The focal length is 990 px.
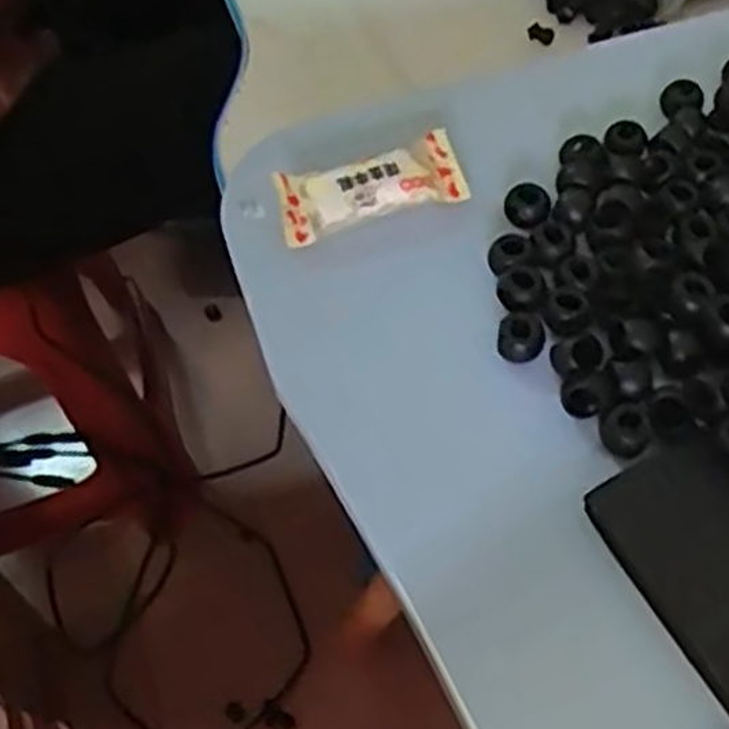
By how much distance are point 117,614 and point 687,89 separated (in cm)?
85.4

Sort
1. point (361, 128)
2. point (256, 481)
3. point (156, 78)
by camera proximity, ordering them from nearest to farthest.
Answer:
point (361, 128) → point (156, 78) → point (256, 481)

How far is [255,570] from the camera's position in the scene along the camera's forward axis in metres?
1.079

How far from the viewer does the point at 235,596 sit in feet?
3.566

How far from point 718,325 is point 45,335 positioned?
0.577 metres

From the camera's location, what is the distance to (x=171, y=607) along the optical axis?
1079 millimetres

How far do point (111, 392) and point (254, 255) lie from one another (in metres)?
0.538

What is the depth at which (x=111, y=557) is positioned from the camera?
40.82 inches

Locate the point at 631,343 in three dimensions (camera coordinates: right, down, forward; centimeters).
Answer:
(9.4, -0.7, 34.5)

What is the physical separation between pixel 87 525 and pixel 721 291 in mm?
805

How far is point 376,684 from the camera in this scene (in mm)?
946

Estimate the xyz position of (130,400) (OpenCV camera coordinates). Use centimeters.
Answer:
(-21.3, 3.3, 92.1)

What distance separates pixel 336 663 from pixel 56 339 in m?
0.412

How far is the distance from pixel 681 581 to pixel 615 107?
20.5 centimetres

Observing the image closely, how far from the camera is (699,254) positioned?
1.164 ft

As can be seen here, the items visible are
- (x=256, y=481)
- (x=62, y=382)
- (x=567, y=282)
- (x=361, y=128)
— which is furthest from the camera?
(x=256, y=481)

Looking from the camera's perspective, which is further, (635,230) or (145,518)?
(145,518)

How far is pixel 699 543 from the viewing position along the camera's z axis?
304mm

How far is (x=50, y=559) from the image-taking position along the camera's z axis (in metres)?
1.022

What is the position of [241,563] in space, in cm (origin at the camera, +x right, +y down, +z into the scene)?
(-12.9, 21.1, 107.3)

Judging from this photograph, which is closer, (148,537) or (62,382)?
(62,382)

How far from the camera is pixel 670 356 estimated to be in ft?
1.125

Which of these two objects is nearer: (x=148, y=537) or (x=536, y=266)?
(x=536, y=266)
